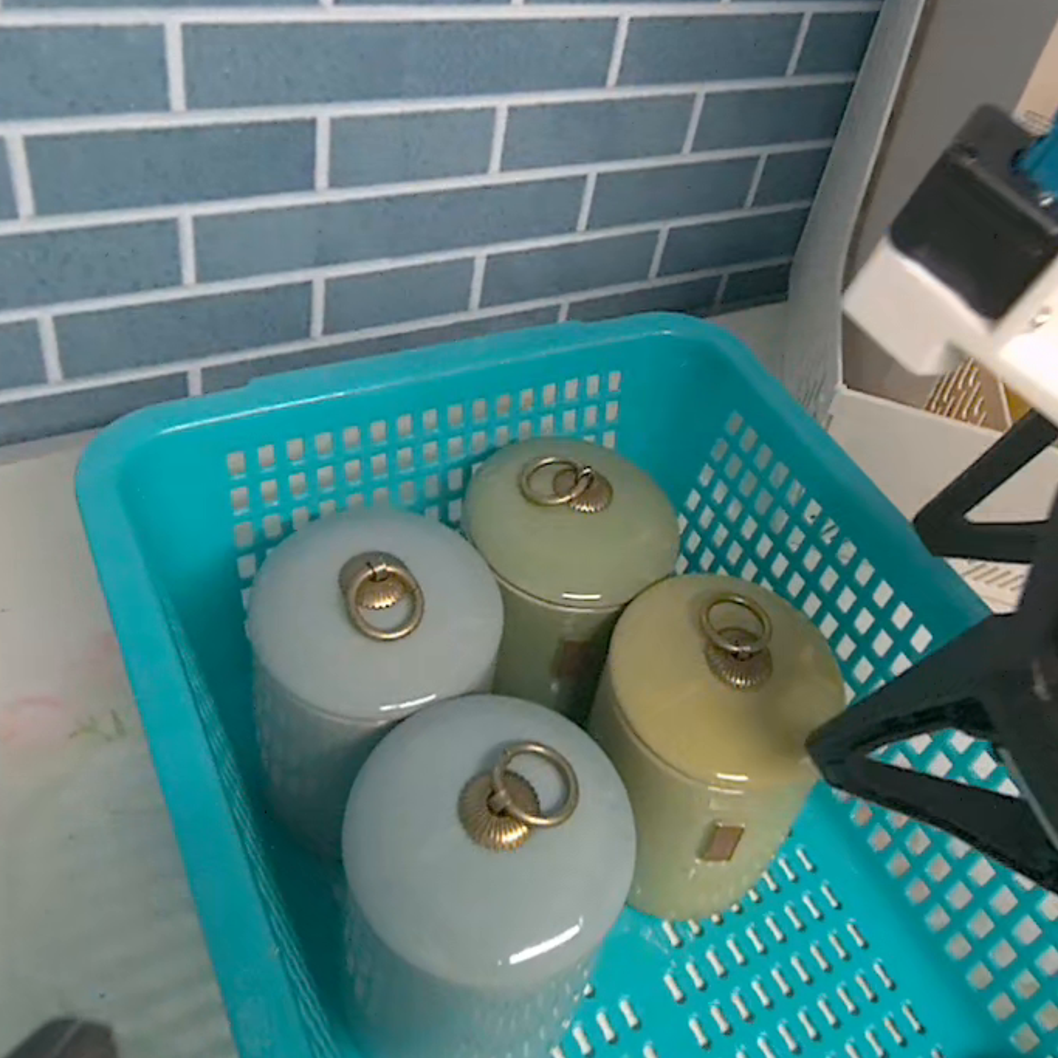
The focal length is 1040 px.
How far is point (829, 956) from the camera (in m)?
0.370
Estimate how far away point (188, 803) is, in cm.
25.7
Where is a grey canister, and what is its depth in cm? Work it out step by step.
Location: (485, 806)
Edge pixels: (347, 901), (626, 893)
Span in the image = √((626 − 347)² + (901 − 893)²) = 279 px
Physical span ≈ 7.2 cm
Depth = focal length × physical span / span in the image = 1040 × 7.2 / 279 = 26.8 cm
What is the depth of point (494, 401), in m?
0.410
